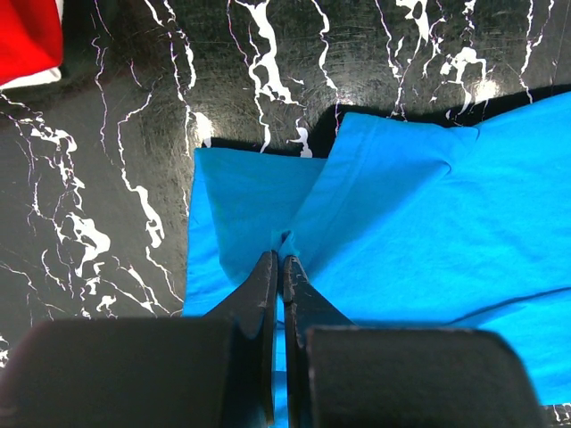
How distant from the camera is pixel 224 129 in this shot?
0.245 metres

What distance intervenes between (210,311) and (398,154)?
21.0cm

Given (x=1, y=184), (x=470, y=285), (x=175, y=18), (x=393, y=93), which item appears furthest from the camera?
(x=470, y=285)

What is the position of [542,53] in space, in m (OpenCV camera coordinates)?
(0.170, -0.109, 0.229)

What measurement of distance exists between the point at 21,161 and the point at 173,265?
0.133 metres

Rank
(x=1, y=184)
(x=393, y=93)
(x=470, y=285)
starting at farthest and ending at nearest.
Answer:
(x=470, y=285)
(x=1, y=184)
(x=393, y=93)

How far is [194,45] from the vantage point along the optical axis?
8.80 inches

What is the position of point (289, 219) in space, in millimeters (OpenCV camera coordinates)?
(2, 2, 265)

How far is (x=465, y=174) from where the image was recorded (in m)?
0.264

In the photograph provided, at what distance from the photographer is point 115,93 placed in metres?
0.234

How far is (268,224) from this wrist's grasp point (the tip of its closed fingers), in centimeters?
11.6

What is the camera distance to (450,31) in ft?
0.730

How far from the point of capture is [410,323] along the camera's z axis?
313 millimetres

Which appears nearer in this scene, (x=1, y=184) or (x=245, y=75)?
(x=245, y=75)

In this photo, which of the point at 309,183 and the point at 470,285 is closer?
the point at 309,183

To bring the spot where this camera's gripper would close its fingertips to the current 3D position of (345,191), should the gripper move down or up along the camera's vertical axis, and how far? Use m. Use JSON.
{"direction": "up", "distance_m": 0.039}

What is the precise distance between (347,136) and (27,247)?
0.269m

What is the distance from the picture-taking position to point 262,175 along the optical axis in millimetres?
256

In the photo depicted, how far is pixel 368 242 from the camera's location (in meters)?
0.275

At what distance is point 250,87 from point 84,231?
6.82 inches

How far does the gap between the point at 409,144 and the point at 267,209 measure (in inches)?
4.48

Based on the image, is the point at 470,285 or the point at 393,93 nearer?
the point at 393,93

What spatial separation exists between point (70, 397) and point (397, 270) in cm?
28.5

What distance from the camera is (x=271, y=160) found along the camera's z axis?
0.827ft

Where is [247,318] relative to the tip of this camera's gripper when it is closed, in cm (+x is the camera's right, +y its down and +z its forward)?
(-0.7, 0.4, -6.9)

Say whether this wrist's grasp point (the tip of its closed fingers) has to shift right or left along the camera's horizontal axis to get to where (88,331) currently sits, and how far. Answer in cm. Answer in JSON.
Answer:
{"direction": "left", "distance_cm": 1.7}

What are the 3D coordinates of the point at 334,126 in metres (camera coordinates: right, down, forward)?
(0.033, -0.064, 0.246)
